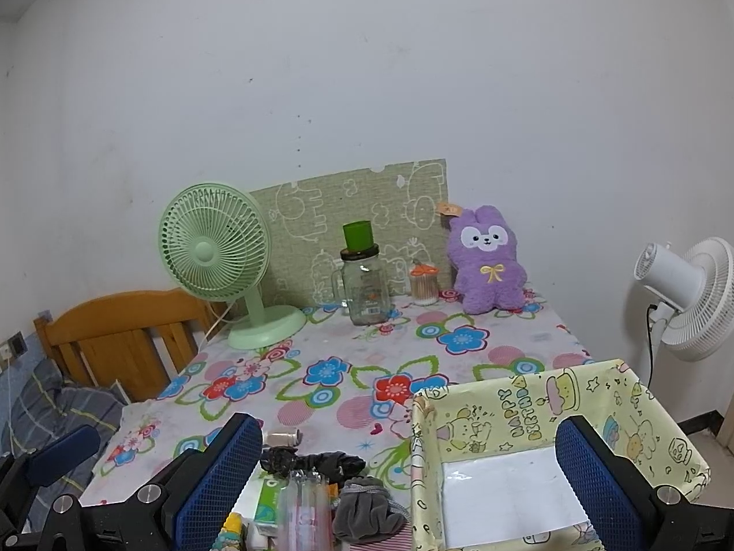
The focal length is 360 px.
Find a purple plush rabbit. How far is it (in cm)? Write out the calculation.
Position in the image: (483, 242)
Edges: (455, 267), (516, 253)
Span in pixels = sqrt((516 - 455)**2 + (267 - 253)**2) = 63 px
Physical span ~ 11.9 cm
Distance from the camera = focal length * physical span / span in pixels = 360 * 11.9 / 63 = 68.0 cm
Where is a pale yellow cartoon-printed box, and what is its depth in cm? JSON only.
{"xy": [508, 414], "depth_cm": 29.4}
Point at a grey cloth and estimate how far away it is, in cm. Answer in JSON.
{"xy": [367, 516], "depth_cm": 25.1}
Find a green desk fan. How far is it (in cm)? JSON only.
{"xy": [213, 237], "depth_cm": 50.7}
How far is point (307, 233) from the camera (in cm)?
73.7
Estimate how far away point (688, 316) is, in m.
0.584
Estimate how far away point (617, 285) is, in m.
0.776
